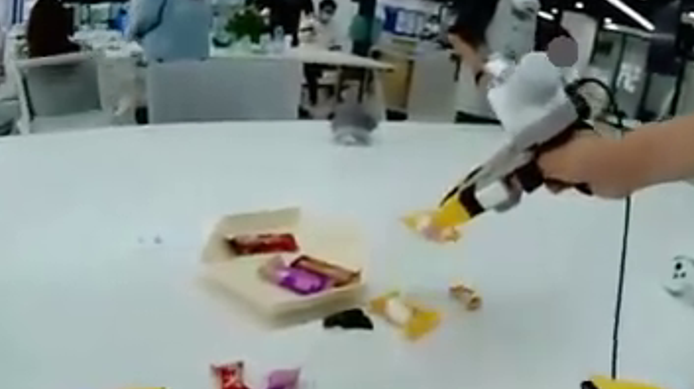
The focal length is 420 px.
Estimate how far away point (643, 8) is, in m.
4.84
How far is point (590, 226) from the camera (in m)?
0.79
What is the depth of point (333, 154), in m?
0.95
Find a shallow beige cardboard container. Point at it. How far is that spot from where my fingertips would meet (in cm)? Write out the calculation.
Where the fingertips would meet: pixel (361, 355), depth ≈ 12.4 cm
Shallow beige cardboard container: pixel (329, 240), depth ≈ 58.4 cm
Ahead = object depth − fingertip depth = 58.4 − 12.4 = 46.0 cm
Right of the fingertips ≈ -5.4 cm
Down from the fingertips ≈ 1.5 cm
Distance = √(ahead² + right² + down²) = √(46.0² + (-5.4)² + 1.5²) = 46.3 cm
